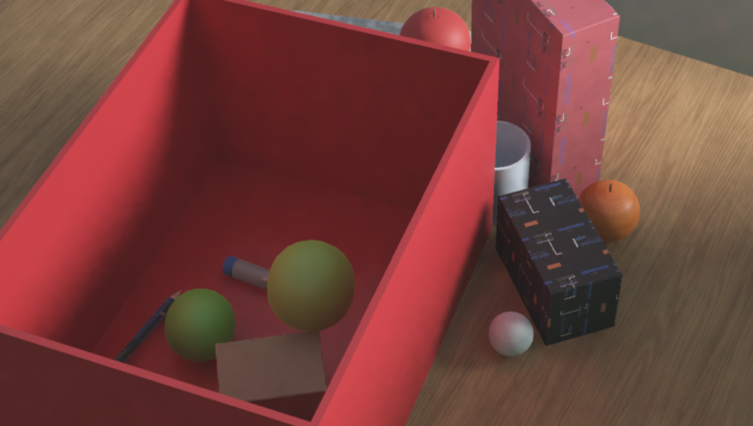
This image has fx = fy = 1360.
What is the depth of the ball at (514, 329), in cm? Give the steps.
Actual size ≈ 3.8 cm
Endpoints: (495, 349), (526, 318)
Size in the image = sqrt((526 - 495)^2 + (349 - 318)^2) = 44 px
Depth = focal length * actual size / size in the image = 1360 * 3.8 / 44 = 117.5 cm
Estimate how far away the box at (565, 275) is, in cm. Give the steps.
Actual size ≈ 14.4 cm
Endpoints: (522, 190), (594, 331)
Size in the image = sqrt((594 - 522)^2 + (331 - 190)^2) = 158 px
Depth = focal length * actual size / size in the image = 1360 * 14.4 / 158 = 123.9 cm
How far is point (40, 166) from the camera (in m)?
1.405
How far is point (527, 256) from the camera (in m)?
1.210
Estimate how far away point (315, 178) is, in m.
1.360
